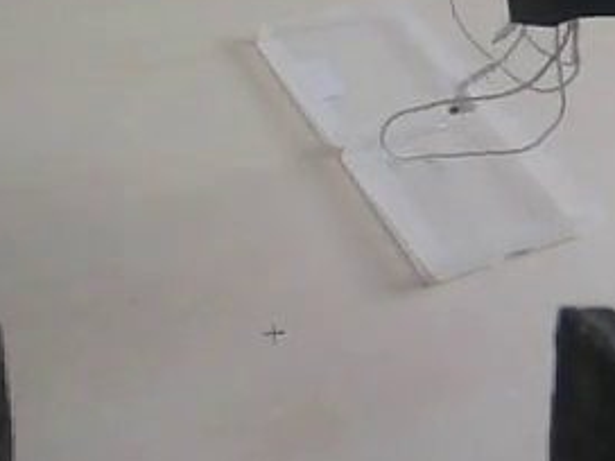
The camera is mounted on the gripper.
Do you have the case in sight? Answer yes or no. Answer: Yes
